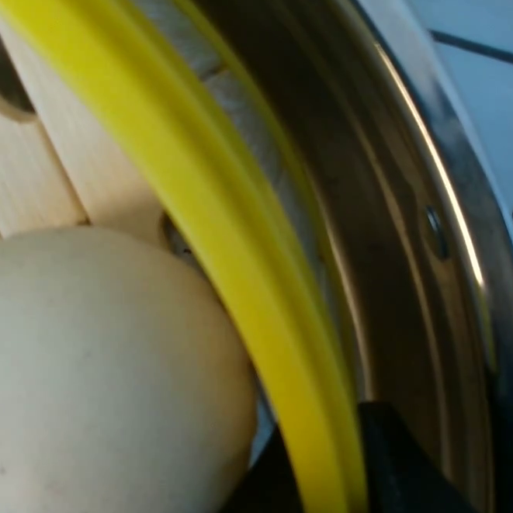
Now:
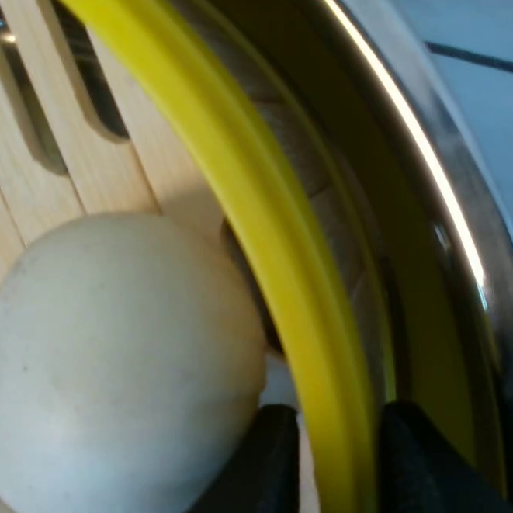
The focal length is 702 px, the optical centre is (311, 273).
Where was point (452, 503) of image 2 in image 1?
on the gripper
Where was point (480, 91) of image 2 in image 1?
[473, 79]
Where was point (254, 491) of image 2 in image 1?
on the gripper
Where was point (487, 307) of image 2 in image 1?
[477, 290]
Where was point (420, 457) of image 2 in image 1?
on the gripper
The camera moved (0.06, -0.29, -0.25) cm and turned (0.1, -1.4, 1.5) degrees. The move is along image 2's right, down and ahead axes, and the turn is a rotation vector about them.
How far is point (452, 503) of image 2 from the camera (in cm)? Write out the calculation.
Match in image 1: it moves with the camera, so can't triangulate
Estimated depth ≈ 8.4 cm
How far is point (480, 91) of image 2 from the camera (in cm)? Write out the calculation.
Match in image 1: (473, 79)
Lens distortion: small
Without the rotation = (473, 79) rotated by (-0.1, 1.4, -1.5) degrees = (486, 75)
Disparity in y = 75 - 91 = -16 px
Pixels from centre = 75 - 273 = -198 px
Depth = (focal length × move down - pixels from centre × move ahead) / disparity = (702 × (-0.29) - (-198) × (-0.25)) / (-16) = (-203.58 - 49.5) / (-16) = -253.08 / (-16) = 15.8 cm
